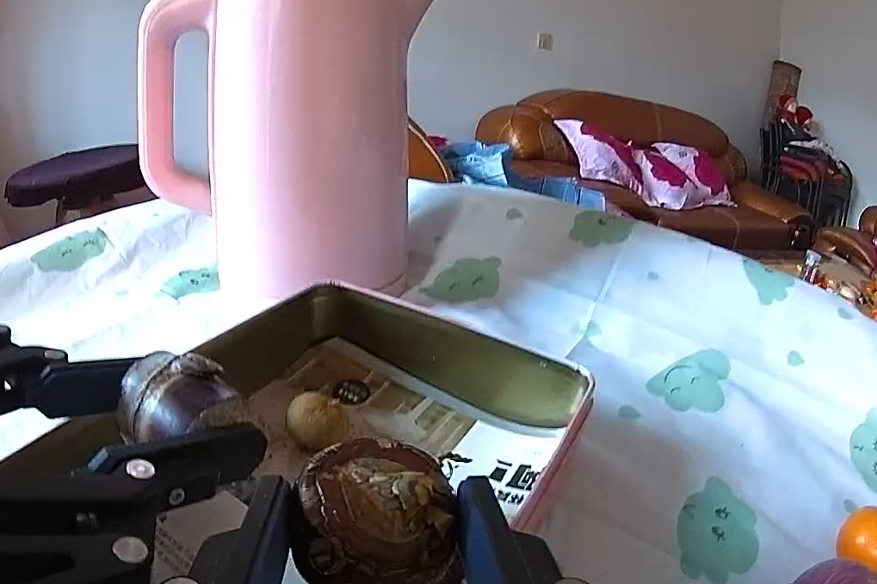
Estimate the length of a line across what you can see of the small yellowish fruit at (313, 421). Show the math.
Real size ≈ 2.6 cm
Endpoints: (288, 434), (343, 406)
Size in pixels = √((343 - 288)² + (434 - 406)²) = 62 px
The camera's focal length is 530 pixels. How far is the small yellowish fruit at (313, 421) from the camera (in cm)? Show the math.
Distance = focal length · real size / size in pixels = 530 · 2.6 / 62 = 22.2 cm
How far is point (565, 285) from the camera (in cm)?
34.7
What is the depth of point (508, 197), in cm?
40.2
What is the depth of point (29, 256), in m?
0.36
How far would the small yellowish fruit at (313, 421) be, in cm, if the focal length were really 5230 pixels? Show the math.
Distance = focal length · real size / size in pixels = 5230 · 2.6 / 62 = 219.3 cm
